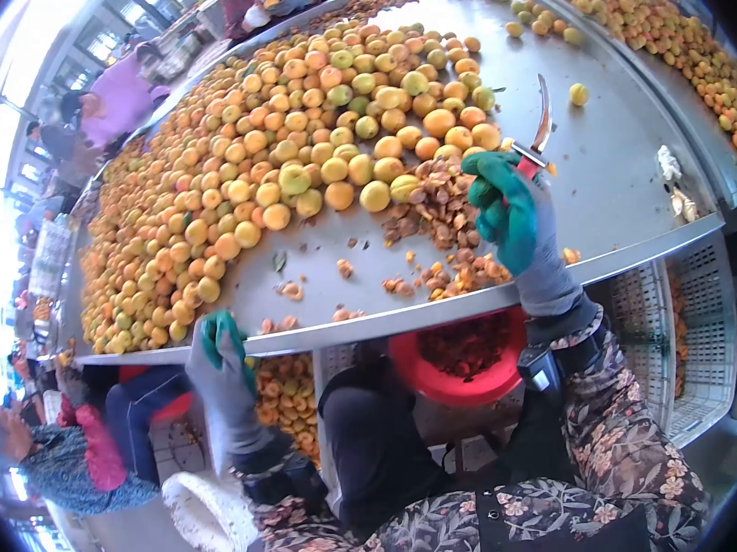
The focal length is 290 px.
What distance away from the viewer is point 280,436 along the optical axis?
0.28m

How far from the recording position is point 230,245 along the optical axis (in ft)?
1.51

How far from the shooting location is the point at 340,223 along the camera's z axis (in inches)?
17.36

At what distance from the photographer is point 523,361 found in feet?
0.76

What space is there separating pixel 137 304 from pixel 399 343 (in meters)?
0.60

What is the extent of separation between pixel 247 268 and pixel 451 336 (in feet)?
1.54

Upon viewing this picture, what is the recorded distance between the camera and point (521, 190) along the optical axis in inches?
8.15

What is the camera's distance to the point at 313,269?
439mm

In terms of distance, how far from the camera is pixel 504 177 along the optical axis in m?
0.21

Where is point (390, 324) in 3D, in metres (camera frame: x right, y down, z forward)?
(0.026, 0.057, 0.333)

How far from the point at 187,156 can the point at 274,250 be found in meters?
0.37

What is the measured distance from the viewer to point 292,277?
0.45m

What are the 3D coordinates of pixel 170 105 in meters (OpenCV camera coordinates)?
(-0.864, -0.750, 0.858)

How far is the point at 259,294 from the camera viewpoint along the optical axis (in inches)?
17.97

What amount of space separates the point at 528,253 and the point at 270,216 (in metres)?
0.38

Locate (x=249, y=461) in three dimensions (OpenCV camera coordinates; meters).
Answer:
(-0.123, 0.195, 0.232)
